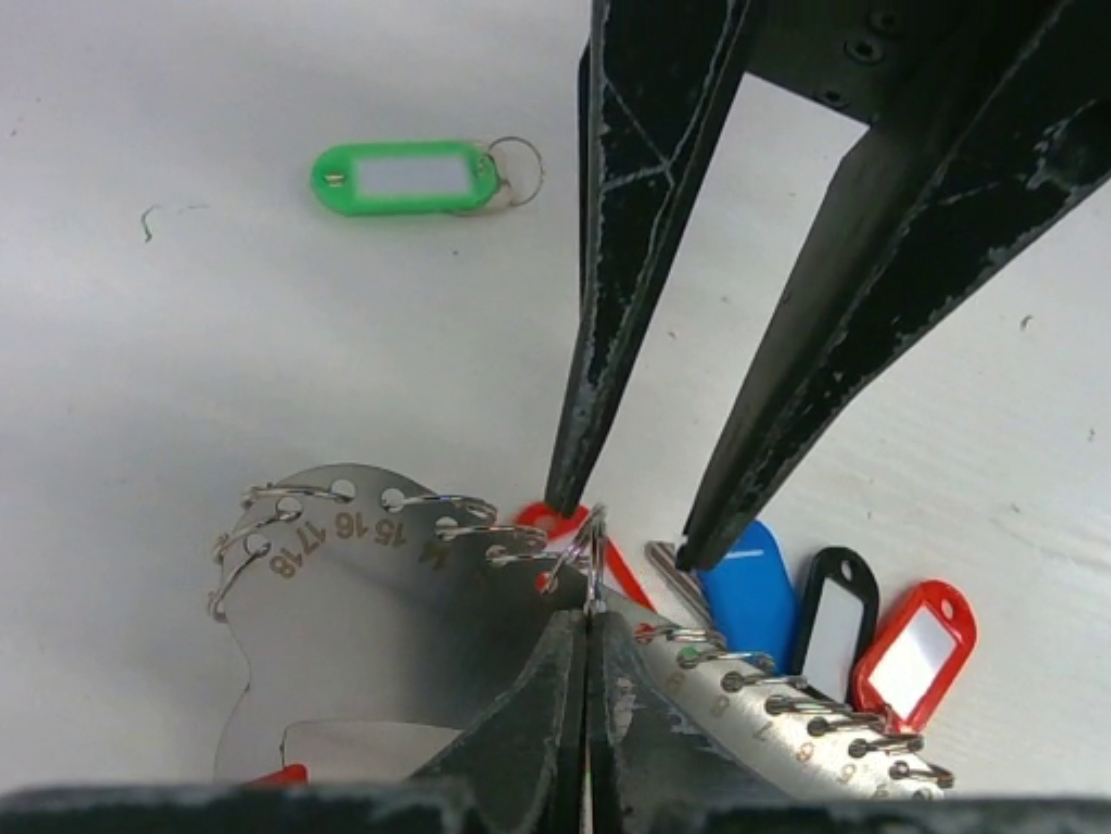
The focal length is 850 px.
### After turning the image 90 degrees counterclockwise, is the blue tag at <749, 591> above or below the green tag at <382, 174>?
above

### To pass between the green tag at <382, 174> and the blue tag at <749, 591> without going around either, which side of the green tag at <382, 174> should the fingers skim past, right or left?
right

